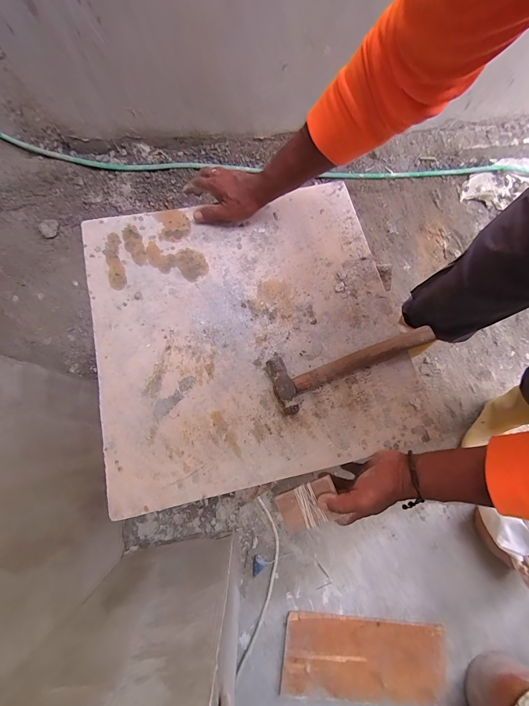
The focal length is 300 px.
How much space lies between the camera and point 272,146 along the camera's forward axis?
45.35 inches

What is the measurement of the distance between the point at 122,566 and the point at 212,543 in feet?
0.726

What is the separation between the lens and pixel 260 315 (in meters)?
0.509

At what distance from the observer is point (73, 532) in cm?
60.8

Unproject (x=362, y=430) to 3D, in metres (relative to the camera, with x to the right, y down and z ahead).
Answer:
(0.150, 0.118, 0.461)

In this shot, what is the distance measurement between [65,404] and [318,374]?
0.542 meters

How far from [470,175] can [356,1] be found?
0.786 meters

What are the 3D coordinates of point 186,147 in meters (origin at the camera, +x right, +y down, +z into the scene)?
(-0.293, -0.767, 1.124)

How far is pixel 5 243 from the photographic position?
1.110 m

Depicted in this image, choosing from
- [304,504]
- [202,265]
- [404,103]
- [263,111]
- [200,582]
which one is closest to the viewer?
[404,103]

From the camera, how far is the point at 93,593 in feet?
2.065

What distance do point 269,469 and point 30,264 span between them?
1185mm

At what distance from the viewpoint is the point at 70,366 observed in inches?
39.57

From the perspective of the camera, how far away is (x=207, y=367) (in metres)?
0.482

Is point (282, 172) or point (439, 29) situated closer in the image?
point (439, 29)

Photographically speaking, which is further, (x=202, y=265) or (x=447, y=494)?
(x=202, y=265)

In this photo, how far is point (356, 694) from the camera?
32.76 inches

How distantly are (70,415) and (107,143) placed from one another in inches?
39.92

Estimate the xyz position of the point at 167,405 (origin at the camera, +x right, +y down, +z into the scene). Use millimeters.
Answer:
(-150, 81, 464)

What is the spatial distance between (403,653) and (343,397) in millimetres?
926

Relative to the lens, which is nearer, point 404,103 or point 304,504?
point 404,103

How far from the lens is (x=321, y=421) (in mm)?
465

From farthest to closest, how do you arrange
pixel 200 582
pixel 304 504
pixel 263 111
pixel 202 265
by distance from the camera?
pixel 263 111
pixel 200 582
pixel 202 265
pixel 304 504
